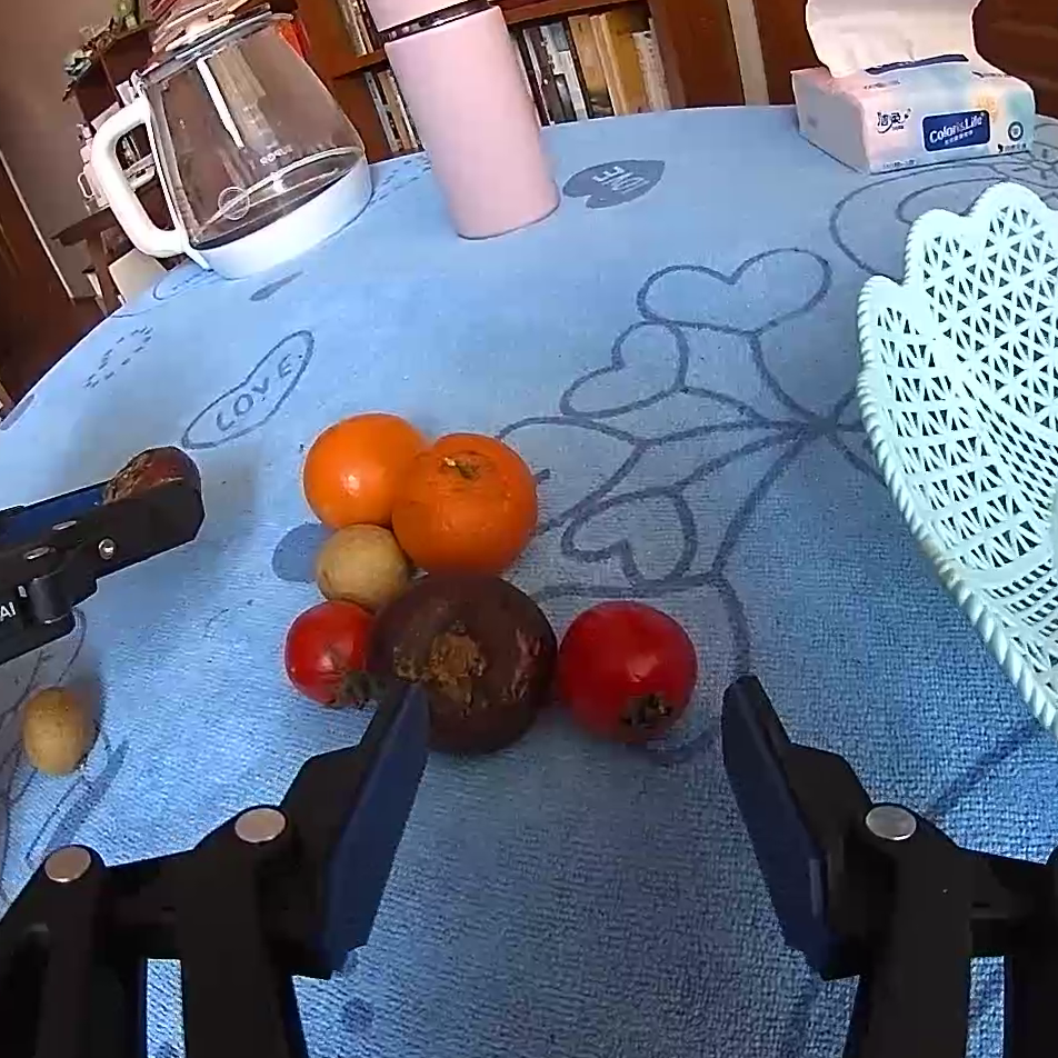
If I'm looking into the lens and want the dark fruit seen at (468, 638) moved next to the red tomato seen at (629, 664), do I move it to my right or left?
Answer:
left
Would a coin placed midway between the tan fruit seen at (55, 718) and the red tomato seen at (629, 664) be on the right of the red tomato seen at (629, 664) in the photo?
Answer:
no
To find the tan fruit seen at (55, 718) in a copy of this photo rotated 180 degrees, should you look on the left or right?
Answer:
right
